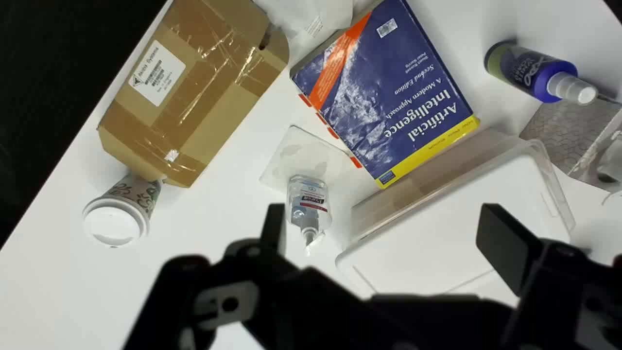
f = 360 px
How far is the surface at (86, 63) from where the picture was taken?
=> 127 centimeters
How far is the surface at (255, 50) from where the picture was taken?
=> 47 centimeters
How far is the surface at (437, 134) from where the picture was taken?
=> 55 centimeters
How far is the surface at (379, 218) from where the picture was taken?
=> 57 centimeters
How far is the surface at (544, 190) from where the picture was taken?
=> 51 centimeters
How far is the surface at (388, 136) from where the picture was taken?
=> 56 centimeters
